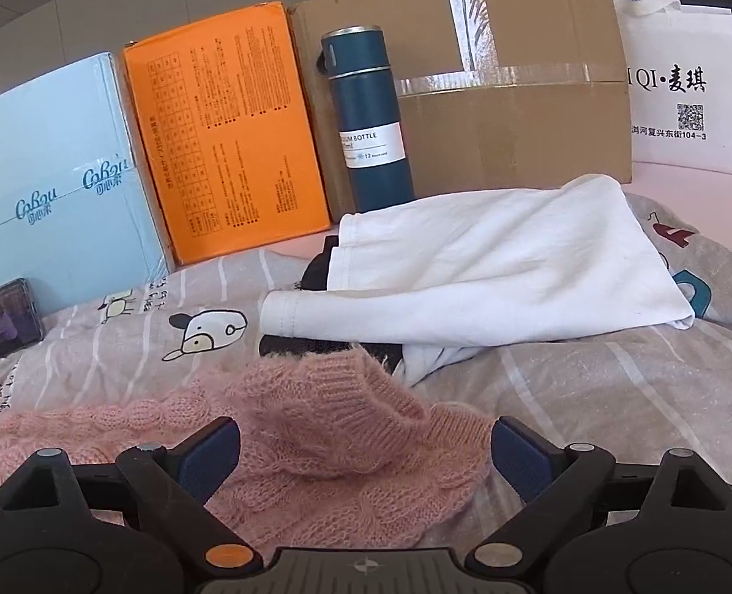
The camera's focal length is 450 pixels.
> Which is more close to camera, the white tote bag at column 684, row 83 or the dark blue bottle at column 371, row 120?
the dark blue bottle
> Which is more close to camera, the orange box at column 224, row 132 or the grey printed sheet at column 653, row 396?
the grey printed sheet
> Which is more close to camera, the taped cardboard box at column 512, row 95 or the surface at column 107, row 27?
the taped cardboard box at column 512, row 95
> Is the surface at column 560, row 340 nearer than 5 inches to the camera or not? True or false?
false
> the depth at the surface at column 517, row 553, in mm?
56 millimeters
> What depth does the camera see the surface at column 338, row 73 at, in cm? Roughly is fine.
41 centimeters
